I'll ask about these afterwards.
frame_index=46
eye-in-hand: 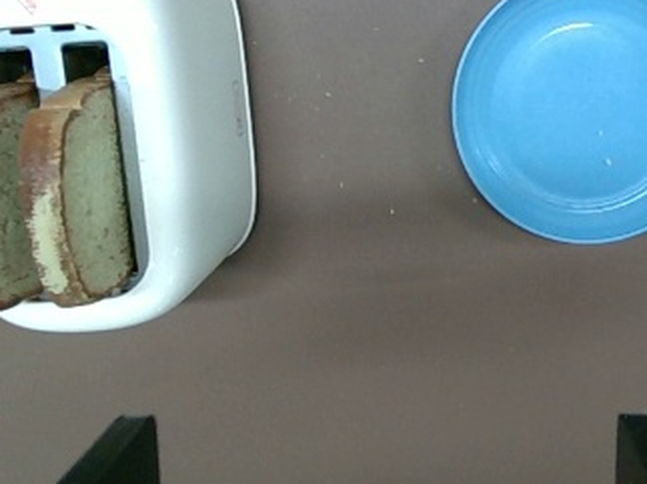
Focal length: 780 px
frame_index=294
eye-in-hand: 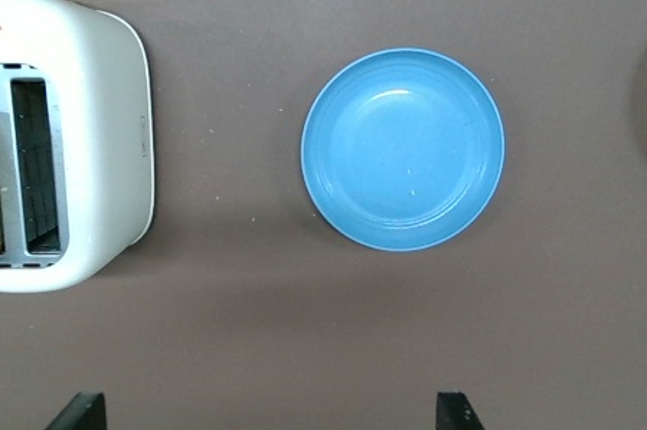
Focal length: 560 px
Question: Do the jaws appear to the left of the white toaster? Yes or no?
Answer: No.

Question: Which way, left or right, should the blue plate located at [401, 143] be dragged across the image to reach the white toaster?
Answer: left

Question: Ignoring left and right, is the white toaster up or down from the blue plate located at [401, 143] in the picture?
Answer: up

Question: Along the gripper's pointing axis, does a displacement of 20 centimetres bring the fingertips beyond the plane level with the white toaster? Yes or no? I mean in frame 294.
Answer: No.

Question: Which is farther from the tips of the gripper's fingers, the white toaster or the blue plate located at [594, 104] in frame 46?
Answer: blue plate

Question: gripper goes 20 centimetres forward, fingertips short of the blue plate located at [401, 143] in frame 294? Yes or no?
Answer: Yes.

